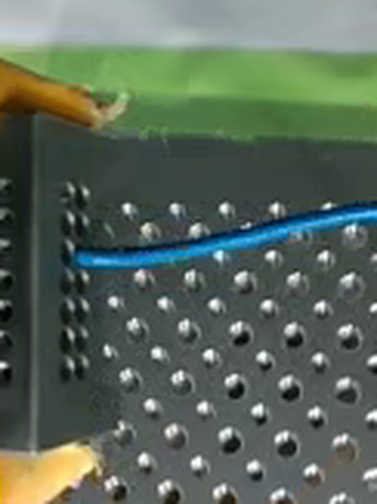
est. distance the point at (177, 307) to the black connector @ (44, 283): 0.25 meters
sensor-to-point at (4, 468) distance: 0.11 meters
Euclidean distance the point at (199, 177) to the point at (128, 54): 0.07 meters
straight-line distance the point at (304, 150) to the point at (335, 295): 0.06 meters
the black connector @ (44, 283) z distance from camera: 0.11 meters
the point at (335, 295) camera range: 0.34 meters
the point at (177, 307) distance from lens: 0.36 meters
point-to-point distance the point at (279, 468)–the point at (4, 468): 0.22 meters
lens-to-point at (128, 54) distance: 0.41 meters
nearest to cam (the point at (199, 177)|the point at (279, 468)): the point at (279, 468)
